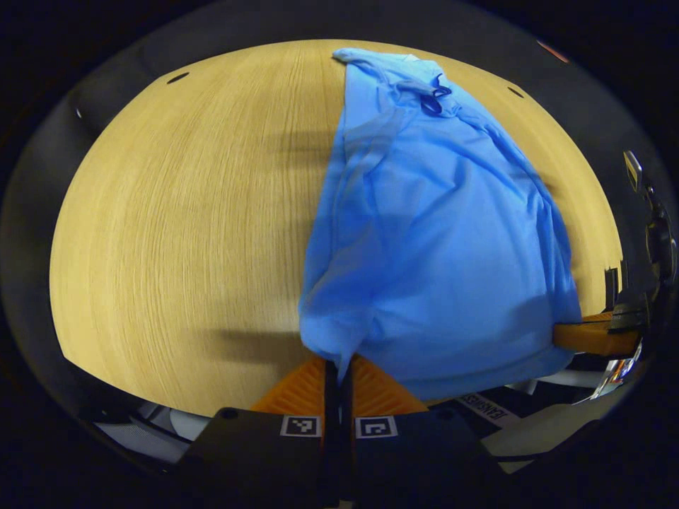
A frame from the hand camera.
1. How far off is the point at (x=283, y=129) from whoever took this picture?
7.6 in.
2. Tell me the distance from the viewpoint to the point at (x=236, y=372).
5.4 in.
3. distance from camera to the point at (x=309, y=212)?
6.7 in.
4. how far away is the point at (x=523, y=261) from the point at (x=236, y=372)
10.5 in.
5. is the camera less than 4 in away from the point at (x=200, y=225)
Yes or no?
No.
